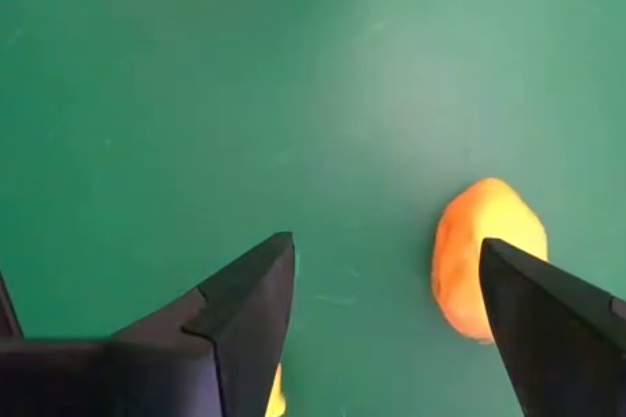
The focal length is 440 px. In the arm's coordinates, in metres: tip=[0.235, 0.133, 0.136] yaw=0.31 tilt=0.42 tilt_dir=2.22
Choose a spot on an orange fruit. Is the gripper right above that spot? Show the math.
Orange fruit: pixel (488, 213)
Where the gripper would land: (406, 218)
Error right in the picture ≈ 0.037 m
Error up in the picture ≈ 0.005 m
Picture right, in the arm's axes = (cos(yaw), sin(yaw)) = (cos(0.31), sin(0.31)) = (0.952, 0.305)
Picture up, in the arm's axes = (-sin(yaw), cos(yaw)) = (-0.305, 0.952)
Move = error right · picture right + error up · picture up = 0.037 · (0.952, 0.305) + 0.005 · (-0.305, 0.952) = (0.034, 0.016) m
Goal = tip + move = (0.235, 0.133) + (0.034, 0.016) = (0.269, 0.149) m
Length of the move = √(0.034² + 0.016²) = 0.038 m
Lined up (within 0.02 m)? 0.038 ≥ 0.02, so no
